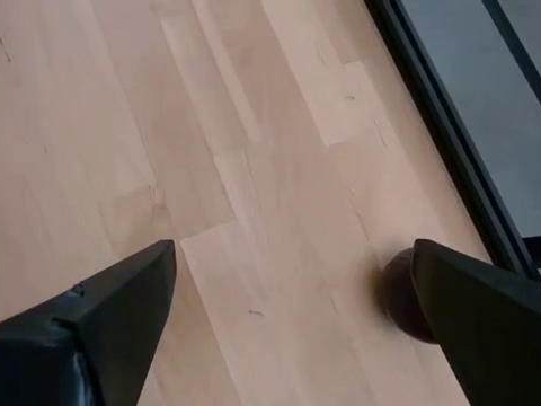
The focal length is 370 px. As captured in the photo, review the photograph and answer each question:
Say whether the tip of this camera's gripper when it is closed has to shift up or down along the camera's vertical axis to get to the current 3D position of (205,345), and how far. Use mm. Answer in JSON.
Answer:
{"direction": "down", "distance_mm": 85}

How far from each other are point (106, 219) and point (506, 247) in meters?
0.33

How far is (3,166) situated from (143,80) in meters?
0.12

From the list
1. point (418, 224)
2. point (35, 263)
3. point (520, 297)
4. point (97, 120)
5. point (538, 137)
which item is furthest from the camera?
point (538, 137)

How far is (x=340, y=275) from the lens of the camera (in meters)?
0.29

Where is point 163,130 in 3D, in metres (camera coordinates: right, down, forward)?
(-0.087, -0.059, 0.293)

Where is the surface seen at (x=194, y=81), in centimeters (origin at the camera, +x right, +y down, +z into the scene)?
(-6.5, -10.3, 30.8)

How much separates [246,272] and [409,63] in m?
0.24

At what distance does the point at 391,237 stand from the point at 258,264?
11.6 cm

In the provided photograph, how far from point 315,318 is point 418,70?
24.2 cm

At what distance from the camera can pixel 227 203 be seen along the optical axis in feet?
0.95

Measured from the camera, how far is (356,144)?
327 millimetres

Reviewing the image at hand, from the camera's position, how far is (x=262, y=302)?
0.908ft

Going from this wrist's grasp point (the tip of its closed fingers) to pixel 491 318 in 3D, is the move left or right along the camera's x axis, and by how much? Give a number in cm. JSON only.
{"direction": "right", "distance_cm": 4.0}

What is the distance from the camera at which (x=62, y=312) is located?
0.205 ft

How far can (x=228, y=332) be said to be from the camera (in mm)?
267

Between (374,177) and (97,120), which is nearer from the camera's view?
(97,120)

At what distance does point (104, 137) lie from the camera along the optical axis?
0.28 meters

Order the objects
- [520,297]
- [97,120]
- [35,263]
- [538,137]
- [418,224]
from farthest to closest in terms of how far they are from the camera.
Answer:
1. [538,137]
2. [418,224]
3. [97,120]
4. [35,263]
5. [520,297]

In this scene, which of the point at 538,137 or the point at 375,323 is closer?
the point at 375,323

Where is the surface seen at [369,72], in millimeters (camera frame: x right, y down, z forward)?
(93, -123, 347)

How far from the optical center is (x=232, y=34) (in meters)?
0.33

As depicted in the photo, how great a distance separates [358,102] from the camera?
33.8cm

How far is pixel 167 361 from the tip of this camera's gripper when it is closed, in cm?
19.0

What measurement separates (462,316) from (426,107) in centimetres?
30.0

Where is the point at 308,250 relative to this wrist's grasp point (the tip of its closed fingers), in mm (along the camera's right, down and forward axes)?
(24, 20, 185)

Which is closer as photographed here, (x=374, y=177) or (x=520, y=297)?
(x=520, y=297)
